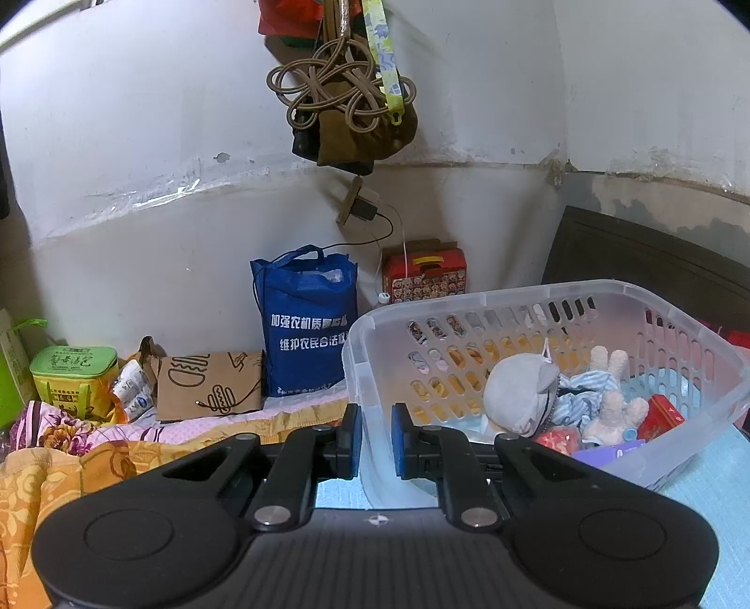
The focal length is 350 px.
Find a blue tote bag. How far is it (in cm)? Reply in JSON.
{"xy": [304, 328], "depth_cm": 83.8}
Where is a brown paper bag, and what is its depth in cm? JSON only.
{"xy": [205, 383], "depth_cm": 86.0}
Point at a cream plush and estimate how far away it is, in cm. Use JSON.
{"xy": [610, 412], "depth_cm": 22.7}
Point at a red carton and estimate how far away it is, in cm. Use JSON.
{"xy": [424, 275], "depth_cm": 102.3}
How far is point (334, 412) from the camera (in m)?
0.77
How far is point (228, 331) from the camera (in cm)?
93.0
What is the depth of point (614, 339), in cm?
29.1
